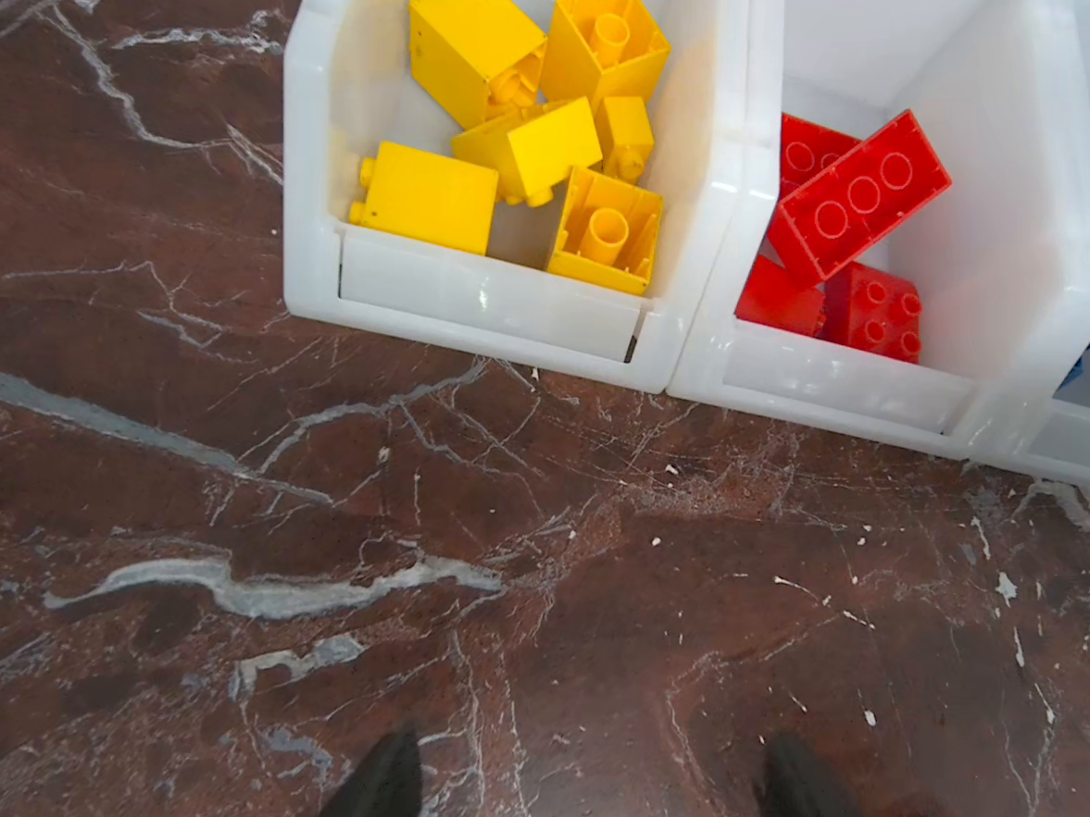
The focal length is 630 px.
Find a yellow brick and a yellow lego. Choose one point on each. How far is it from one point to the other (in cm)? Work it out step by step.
Yellow brick: pixel (608, 225), depth ≈ 20.5 cm
Yellow lego: pixel (473, 36), depth ≈ 21.9 cm
Gap in the image plane ≈ 8.1 cm
Depth gap = 21.9 - 20.5 = 1.4 cm
Total distance = √(gap in the image plane² + depth gap²) = √(8.1² + 1.4²) = 8.2 cm
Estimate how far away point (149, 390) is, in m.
0.194
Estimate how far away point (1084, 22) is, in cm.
25.4
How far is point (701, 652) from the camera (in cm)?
21.5
